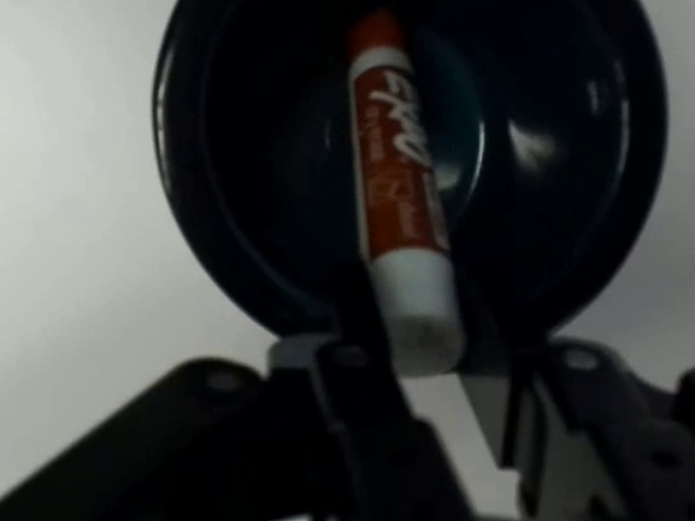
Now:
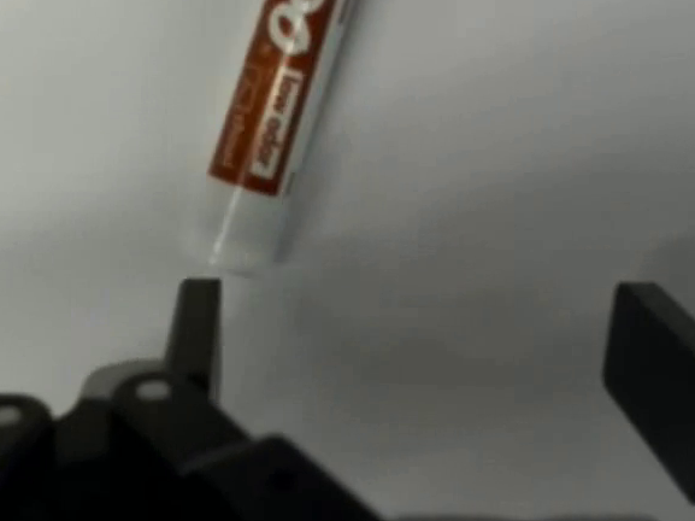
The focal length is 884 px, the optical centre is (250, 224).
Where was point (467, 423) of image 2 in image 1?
out of view
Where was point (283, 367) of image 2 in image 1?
out of view
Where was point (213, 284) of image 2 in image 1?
on the gripper
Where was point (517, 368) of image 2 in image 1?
out of view
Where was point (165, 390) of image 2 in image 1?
on the gripper
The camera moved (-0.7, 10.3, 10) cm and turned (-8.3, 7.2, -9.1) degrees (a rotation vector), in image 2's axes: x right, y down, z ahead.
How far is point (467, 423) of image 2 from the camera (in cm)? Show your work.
Match in image 1: out of view, so can't triangulate
Estimated depth ≈ 21.0 cm
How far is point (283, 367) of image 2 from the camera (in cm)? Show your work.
Match in image 1: out of view, so can't triangulate
Estimated depth ≈ 20.0 cm
